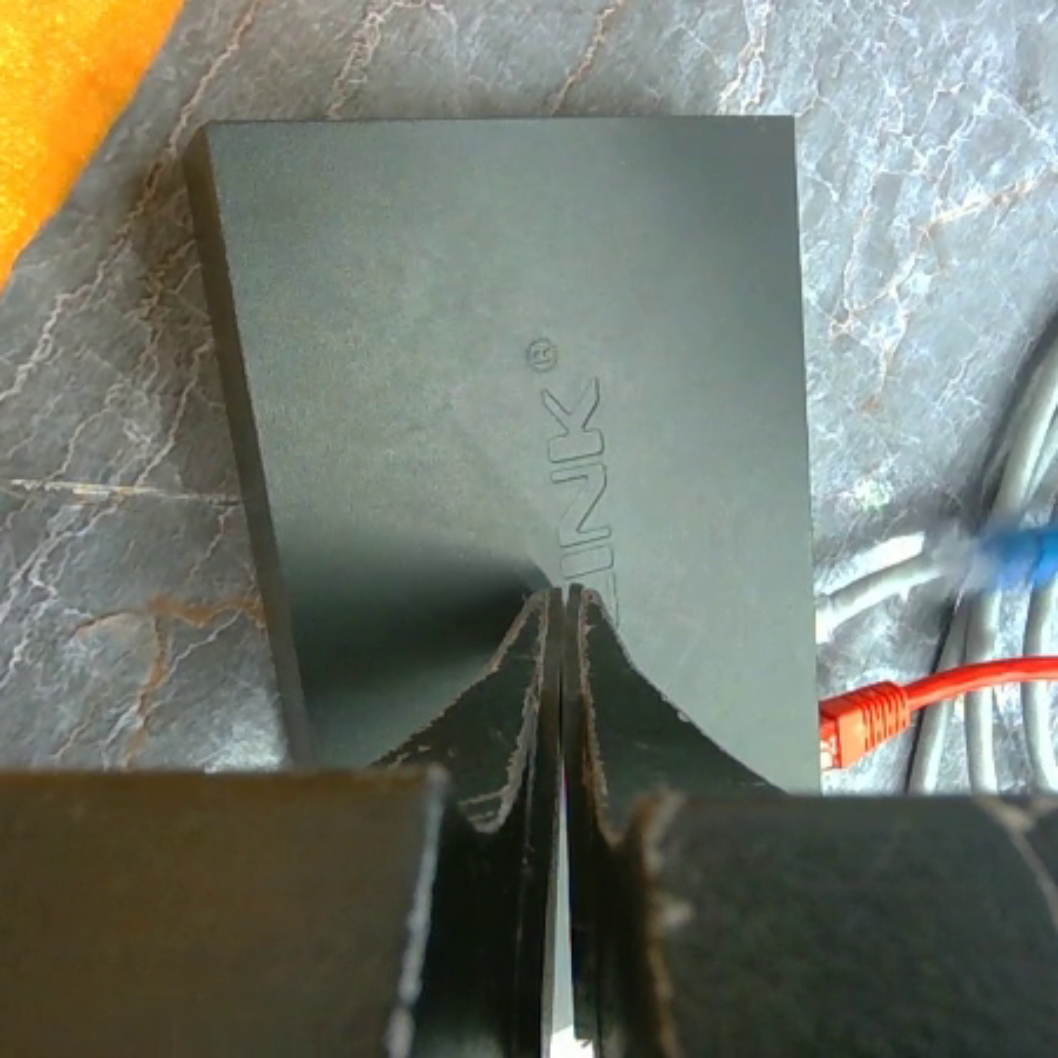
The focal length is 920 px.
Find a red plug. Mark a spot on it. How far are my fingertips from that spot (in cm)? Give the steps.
Where the fingertips would meet: pixel (562, 612), depth ≈ 14.9 cm
Red plug: pixel (859, 718), depth ≈ 20.5 cm
Ahead = object depth − fingertip depth = 20.5 − 14.9 = 5.6 cm
Right of the fingertips ≈ 6.6 cm
Down from the fingertips ≈ 3.1 cm
Total distance = √(ahead² + right² + down²) = √(5.6² + 6.6² + 3.1²) = 9.2 cm
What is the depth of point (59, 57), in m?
0.12
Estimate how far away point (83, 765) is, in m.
0.15
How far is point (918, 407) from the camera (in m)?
0.22
